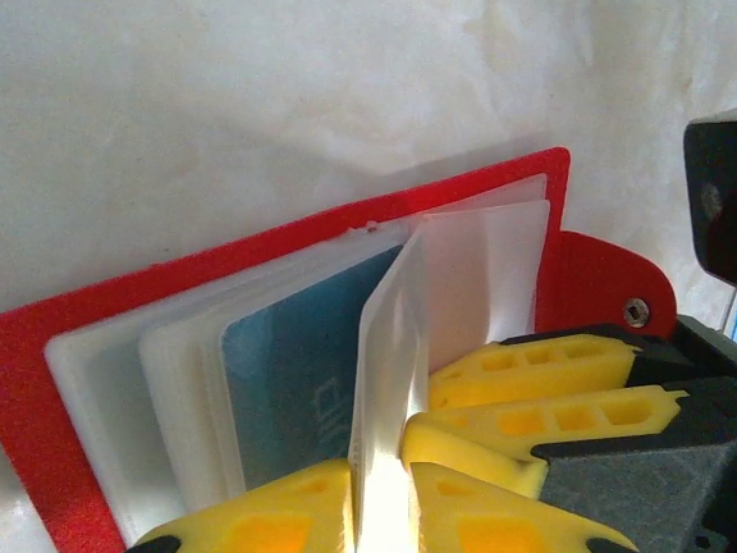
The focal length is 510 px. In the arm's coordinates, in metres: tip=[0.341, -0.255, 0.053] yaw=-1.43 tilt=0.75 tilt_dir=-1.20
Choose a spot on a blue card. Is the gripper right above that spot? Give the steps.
Blue card: at (298, 375)
Where the gripper would land: (313, 436)
Gap right in the picture ≈ -0.003 m
Gap up in the picture ≈ 0.016 m
Picture right, in the arm's axes = (cos(yaw), sin(yaw)) = (cos(-1.43), sin(-1.43)) = (0.140, -0.990)
Picture up, in the arm's axes = (-sin(yaw), cos(yaw)) = (0.990, 0.140)
Move = gap right × picture right + gap up × picture up = -0.003 × (0.140, -0.990) + 0.016 × (0.990, 0.140) = (0.015, 0.005) m
New position = tip + move = (0.341, -0.255) + (0.015, 0.005) = (0.356, -0.250) m
Length of the move = √(0.015² + 0.005²) = 0.016 m
Lined up (within 0.02 m)? 0.016 < 0.02, so yes
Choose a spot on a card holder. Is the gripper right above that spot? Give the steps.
Card holder: at (55, 362)
Where the gripper would land: (313, 436)
Gap right in the picture ≈ -0.043 m
Gap up in the picture ≈ 0.025 m
Picture right, in the arm's axes = (cos(yaw), sin(yaw)) = (cos(-1.43), sin(-1.43)) = (0.140, -0.990)
Picture up, in the arm's axes = (-sin(yaw), cos(yaw)) = (0.990, 0.140)
Move = gap right × picture right + gap up × picture up = -0.043 × (0.140, -0.990) + 0.025 × (0.990, 0.140) = (0.019, 0.046) m
New position = tip + move = (0.341, -0.255) + (0.019, 0.046) = (0.360, -0.209) m
Length of the move = √(0.019² + 0.046²) = 0.050 m
Lined up (within 0.02 m)? 0.050 ≥ 0.02, so no
